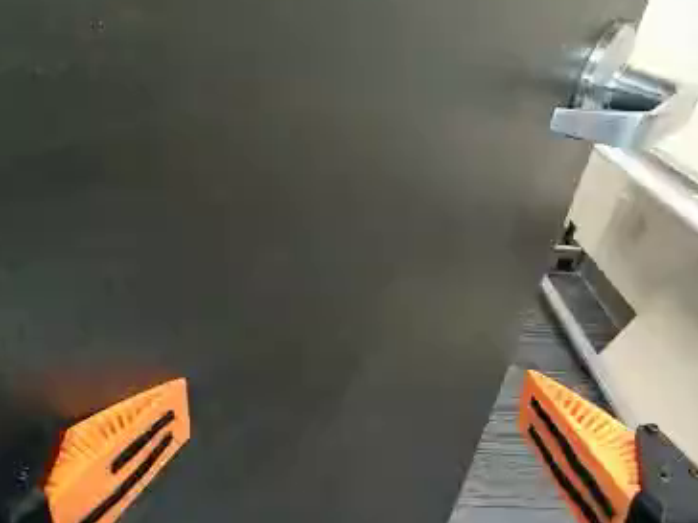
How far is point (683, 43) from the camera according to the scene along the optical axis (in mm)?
1129

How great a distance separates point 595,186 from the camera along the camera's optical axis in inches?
76.28

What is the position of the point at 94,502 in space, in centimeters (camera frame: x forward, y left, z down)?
(12.7, 7.4, 7.0)

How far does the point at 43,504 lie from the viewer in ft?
0.347

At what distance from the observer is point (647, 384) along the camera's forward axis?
129.9cm

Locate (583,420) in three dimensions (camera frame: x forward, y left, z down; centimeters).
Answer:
(14.4, -7.4, 5.1)

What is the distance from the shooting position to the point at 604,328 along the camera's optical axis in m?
1.682

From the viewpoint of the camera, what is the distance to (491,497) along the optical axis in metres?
1.112

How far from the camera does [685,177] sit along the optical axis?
3.503 feet

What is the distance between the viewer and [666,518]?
4.19 inches

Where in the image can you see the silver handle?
(616, 102)
